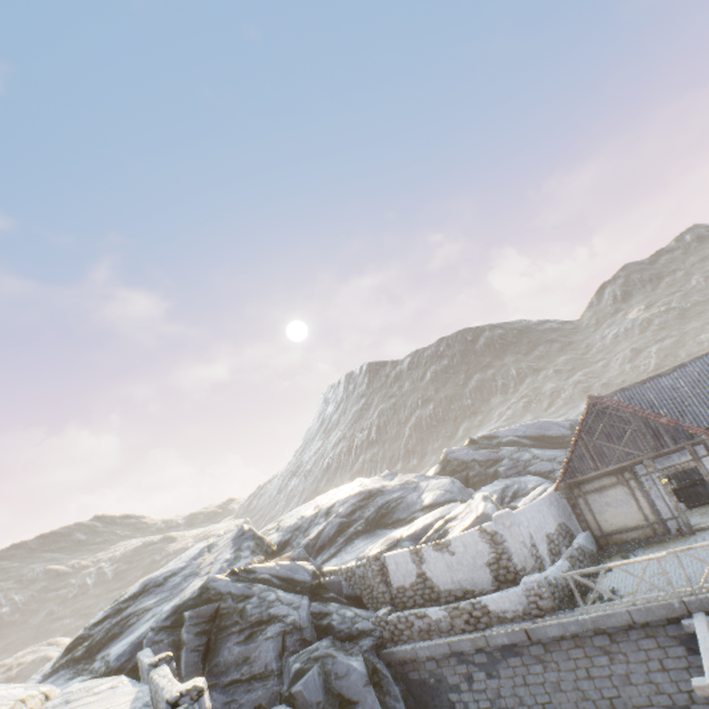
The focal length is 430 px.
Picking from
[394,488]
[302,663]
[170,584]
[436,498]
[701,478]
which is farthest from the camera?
[394,488]

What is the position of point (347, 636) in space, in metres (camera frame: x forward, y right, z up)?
(16.64, -0.25, -11.02)

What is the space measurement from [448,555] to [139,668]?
1394cm

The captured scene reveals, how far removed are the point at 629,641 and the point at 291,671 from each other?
10927 mm

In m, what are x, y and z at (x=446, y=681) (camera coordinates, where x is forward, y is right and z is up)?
(14.98, 3.22, -11.50)

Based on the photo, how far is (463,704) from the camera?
14.5 metres

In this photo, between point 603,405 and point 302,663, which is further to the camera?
point 603,405

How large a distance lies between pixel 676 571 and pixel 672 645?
2.59 meters

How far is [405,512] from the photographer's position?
94.9ft

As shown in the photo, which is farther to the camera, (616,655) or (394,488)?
(394,488)

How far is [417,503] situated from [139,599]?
17.7 metres

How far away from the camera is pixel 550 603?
1362 cm

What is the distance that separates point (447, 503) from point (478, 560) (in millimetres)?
12632

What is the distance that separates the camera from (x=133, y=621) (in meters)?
22.2

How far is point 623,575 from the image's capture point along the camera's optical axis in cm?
1478

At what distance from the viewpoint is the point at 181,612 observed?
18149 mm

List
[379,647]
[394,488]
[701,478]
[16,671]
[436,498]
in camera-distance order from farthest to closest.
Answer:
[16,671], [394,488], [436,498], [701,478], [379,647]

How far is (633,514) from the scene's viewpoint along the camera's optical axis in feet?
56.8

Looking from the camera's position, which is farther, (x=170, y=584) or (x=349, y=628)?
(x=170, y=584)

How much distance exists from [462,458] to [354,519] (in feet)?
43.4

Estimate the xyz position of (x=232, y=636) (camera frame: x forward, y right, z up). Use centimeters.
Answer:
(1671, -476, -1105)

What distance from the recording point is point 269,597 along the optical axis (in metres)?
17.7

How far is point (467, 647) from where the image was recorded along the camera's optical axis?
1462cm
